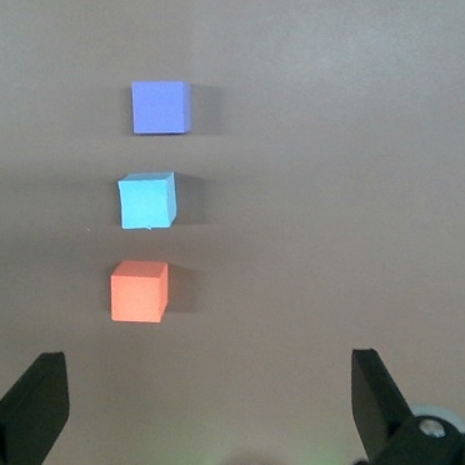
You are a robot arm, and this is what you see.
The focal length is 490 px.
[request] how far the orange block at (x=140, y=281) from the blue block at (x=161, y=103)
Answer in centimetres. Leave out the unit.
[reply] 22.5
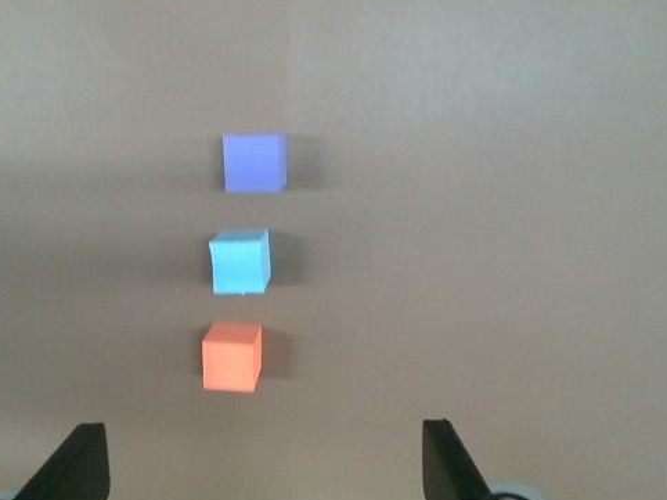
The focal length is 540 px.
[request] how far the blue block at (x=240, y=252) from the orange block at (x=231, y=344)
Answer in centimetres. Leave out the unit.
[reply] 11.7
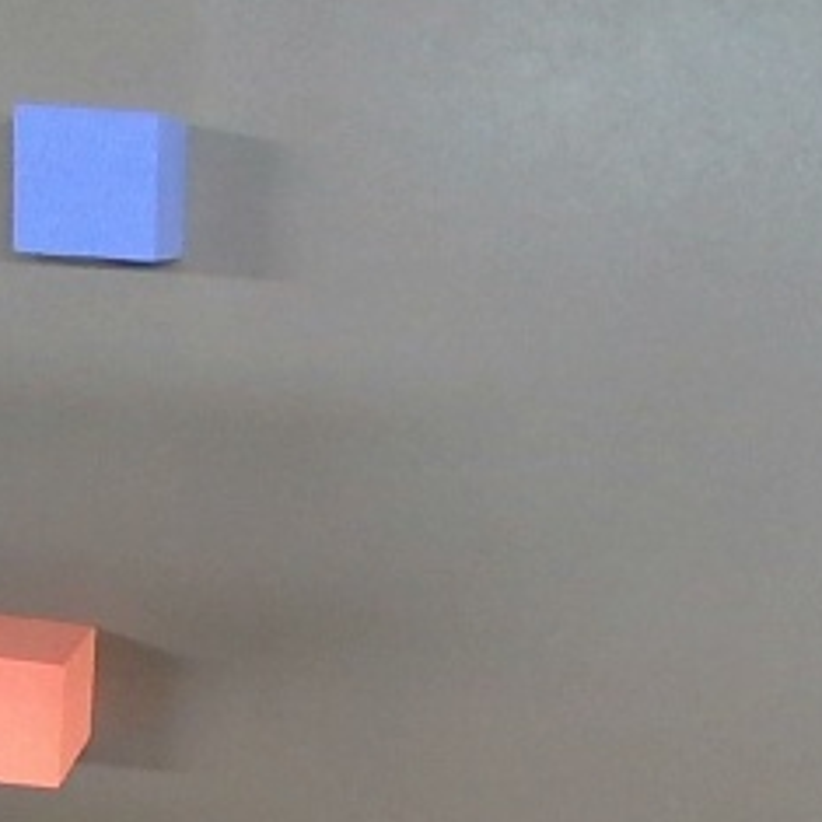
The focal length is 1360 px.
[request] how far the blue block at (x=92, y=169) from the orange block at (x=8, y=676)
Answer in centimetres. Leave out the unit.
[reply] 22.7
